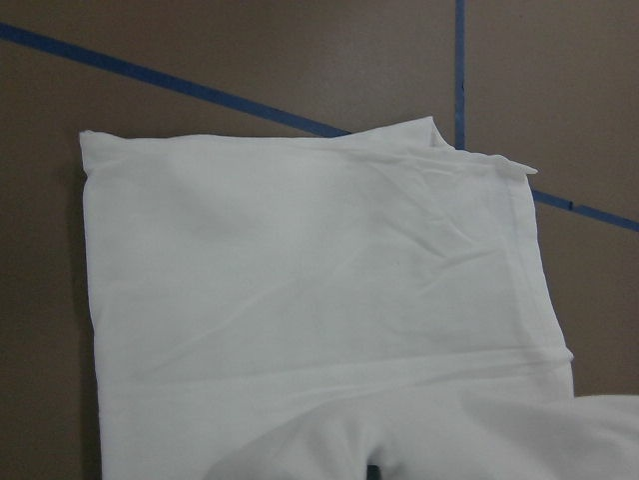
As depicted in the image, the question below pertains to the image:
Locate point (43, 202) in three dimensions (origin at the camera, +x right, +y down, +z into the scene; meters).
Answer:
(-0.155, -0.023, 0.260)

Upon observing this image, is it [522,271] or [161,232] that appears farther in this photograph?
[522,271]

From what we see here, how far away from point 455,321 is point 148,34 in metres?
0.293

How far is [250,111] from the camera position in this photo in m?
0.320

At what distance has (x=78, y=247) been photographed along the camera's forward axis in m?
0.262

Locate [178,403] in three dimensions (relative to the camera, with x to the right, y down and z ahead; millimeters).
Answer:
(-80, 91, 263)

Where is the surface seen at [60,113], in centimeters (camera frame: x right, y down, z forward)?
(-15.3, -7.6, 27.3)

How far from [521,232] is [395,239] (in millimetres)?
124

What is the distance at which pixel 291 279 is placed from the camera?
0.999 feet

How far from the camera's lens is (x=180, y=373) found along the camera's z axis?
0.267 m

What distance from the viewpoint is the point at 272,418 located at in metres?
0.280

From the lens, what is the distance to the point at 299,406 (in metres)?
0.288

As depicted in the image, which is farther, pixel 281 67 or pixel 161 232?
pixel 281 67

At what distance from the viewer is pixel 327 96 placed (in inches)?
13.64

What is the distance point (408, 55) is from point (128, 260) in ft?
0.909

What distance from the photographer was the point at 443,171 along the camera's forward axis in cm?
37.3

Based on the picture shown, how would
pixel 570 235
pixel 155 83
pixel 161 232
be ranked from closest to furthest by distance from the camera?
pixel 161 232 → pixel 155 83 → pixel 570 235

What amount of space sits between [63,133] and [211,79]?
3.92 inches

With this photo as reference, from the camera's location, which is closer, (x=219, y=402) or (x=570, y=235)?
(x=219, y=402)

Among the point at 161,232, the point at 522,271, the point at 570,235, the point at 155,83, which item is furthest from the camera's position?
the point at 570,235

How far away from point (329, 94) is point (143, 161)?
0.146 m

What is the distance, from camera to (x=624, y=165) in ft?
1.537

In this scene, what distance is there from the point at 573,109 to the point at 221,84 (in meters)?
0.349
